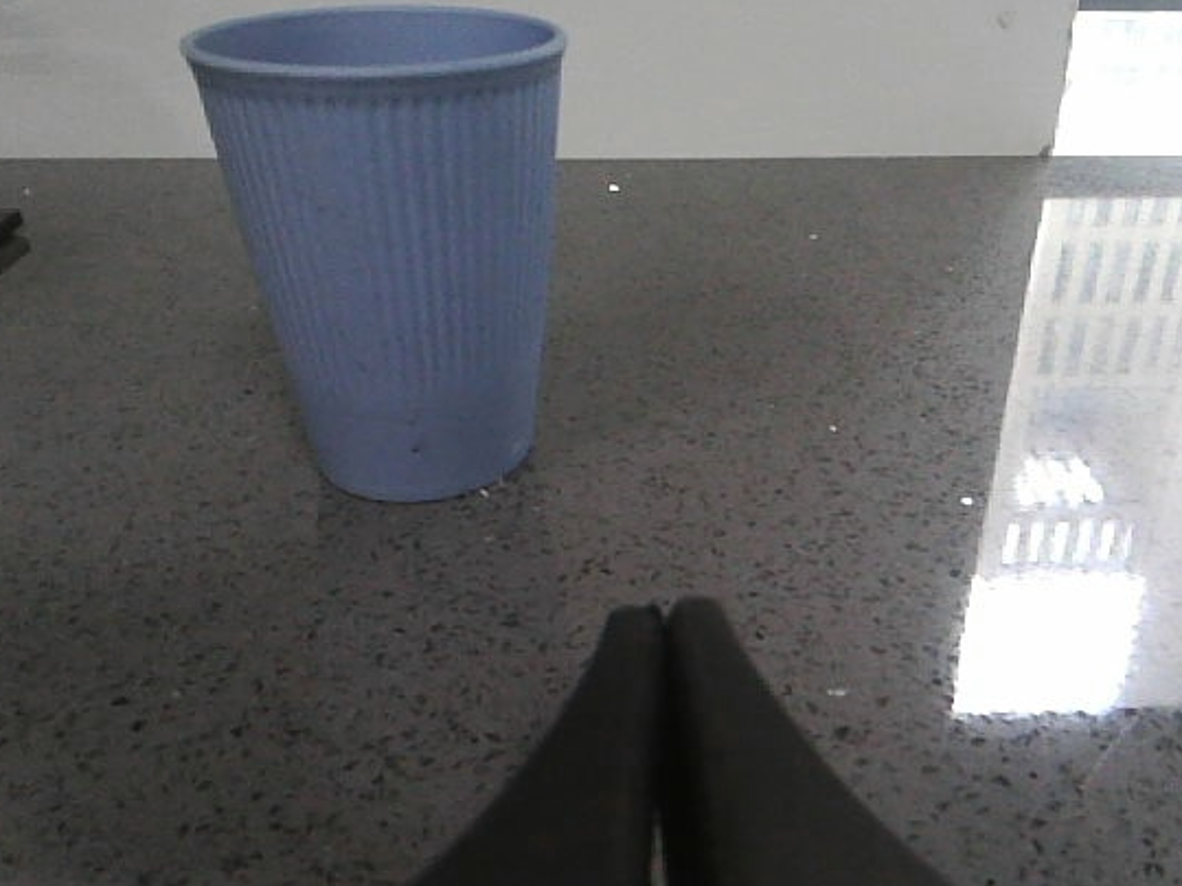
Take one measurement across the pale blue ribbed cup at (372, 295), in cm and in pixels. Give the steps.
Actual size ≈ 12.3 cm
Edge pixels: (372, 7), (372, 498)
Apparent size = 498 - 7 = 491 px
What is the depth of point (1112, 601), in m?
0.239
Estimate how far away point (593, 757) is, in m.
0.082
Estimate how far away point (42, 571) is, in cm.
24.2
